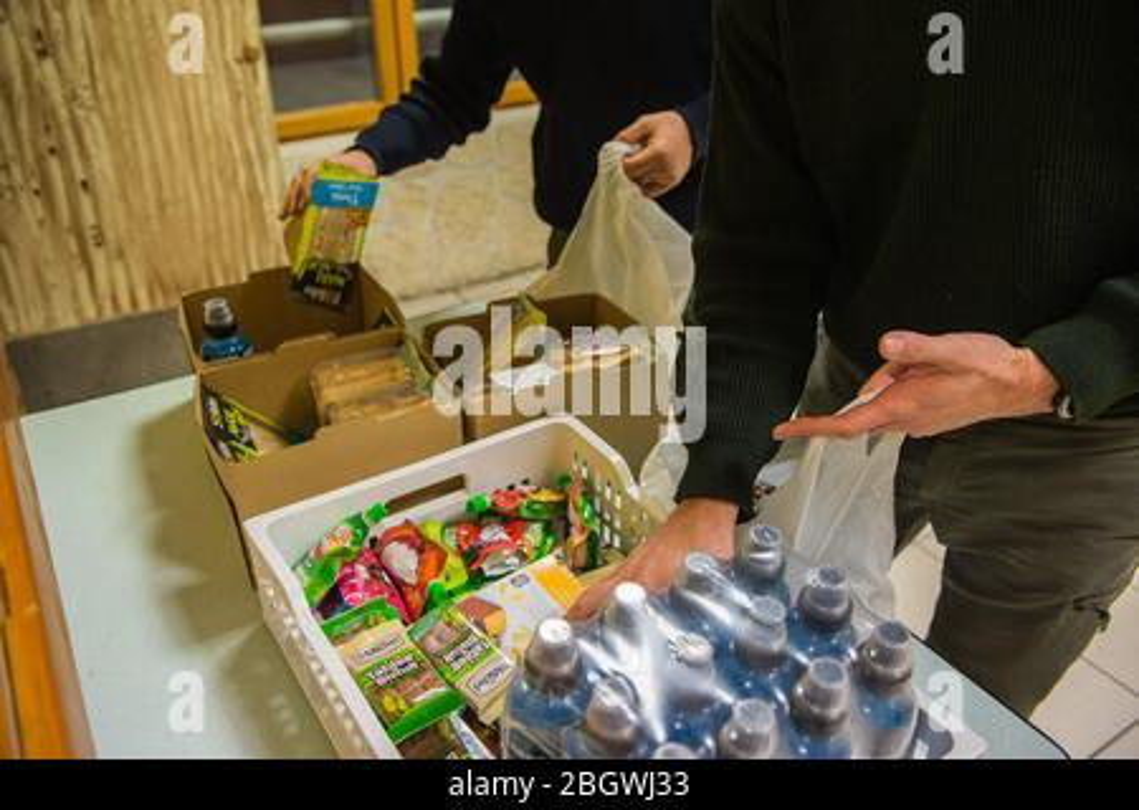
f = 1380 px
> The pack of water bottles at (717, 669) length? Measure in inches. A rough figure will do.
around 11 in
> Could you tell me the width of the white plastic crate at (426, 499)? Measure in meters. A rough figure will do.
0.33 m wide.
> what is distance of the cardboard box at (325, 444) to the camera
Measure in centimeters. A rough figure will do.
The cardboard box at (325, 444) sits about 123 cm away.
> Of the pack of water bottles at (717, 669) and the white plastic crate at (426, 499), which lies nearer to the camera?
The pack of water bottles is closer to the camera.
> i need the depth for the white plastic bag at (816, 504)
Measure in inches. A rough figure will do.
The white plastic bag at (816, 504) sits about 45 in away.
